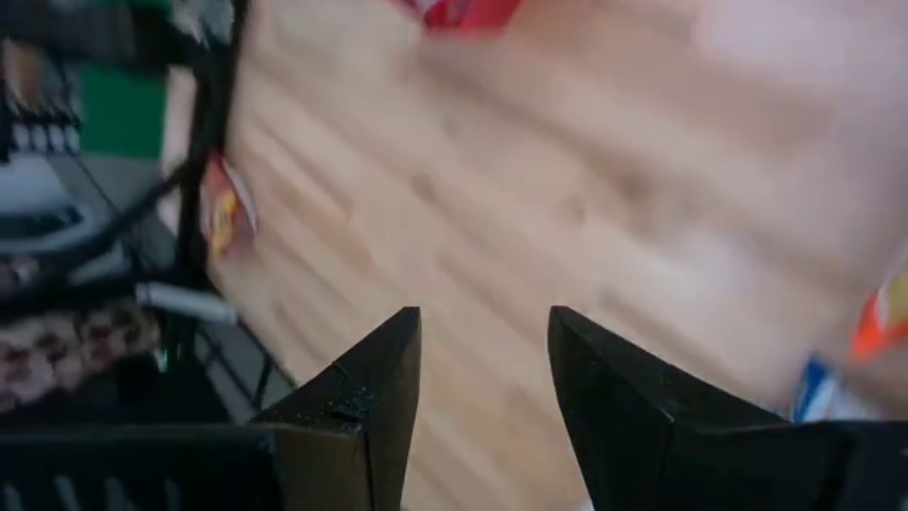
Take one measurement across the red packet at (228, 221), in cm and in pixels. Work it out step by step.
True size ≈ 13.2 cm
Edge pixels: (228, 165), (228, 256)
Size in the image = 256 - 165 = 91 px
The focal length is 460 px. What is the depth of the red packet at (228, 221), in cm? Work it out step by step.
Distance = focal length · true size / size in the image = 460 · 13.2 / 91 = 66.7 cm
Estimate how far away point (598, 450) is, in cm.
8.1
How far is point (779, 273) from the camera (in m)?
0.300
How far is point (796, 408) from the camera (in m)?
0.295
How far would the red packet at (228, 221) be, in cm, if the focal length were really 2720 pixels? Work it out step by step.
Distance = focal length · true size / size in the image = 2720 · 13.2 / 91 = 394.5 cm
